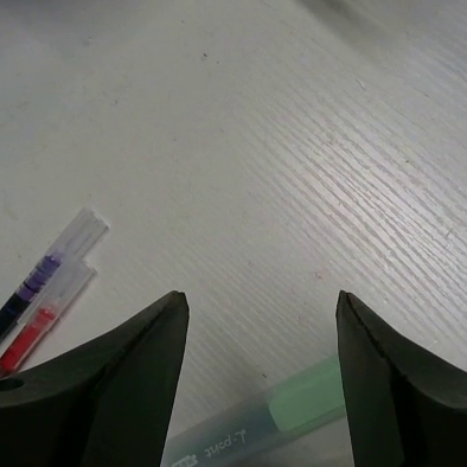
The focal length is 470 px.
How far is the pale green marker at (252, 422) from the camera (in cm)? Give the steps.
Physical size ≈ 2.3 cm
Endpoints: (242, 402), (266, 449)
Size in pixels = √((266 − 242)² + (449 − 402)²) = 53 px
Depth = focal length × physical size ÷ size in pixels = 470 × 2.3 ÷ 53 = 20.4 cm
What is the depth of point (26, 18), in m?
0.263
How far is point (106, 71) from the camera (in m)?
0.250
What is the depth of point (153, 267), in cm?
23.2
